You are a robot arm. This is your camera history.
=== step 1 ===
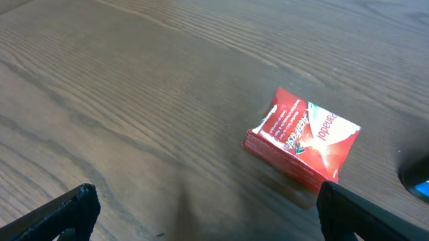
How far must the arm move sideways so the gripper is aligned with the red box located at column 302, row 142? Right by 3.4 inches
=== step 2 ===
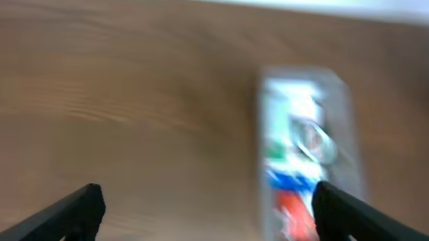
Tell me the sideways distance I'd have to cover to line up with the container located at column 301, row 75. Right by 6.8 inches
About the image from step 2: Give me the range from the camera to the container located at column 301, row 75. 16.0 inches
